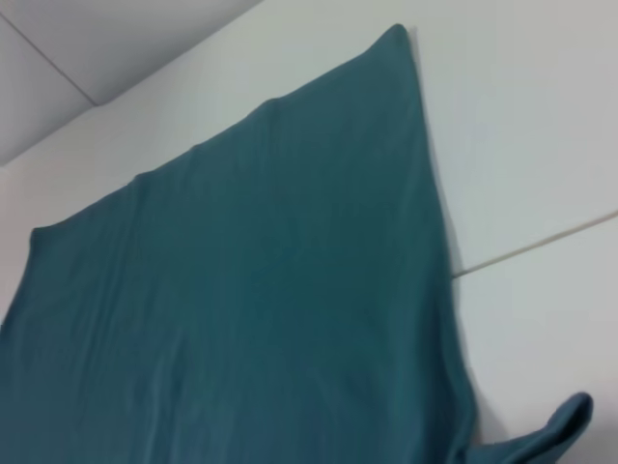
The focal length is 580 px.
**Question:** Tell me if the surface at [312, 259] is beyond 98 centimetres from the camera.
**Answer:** Nope.

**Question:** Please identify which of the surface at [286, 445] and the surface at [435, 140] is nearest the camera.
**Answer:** The surface at [286, 445].

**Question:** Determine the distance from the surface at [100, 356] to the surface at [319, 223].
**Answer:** 23.5 centimetres.

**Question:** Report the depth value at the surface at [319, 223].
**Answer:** 46.6 centimetres.

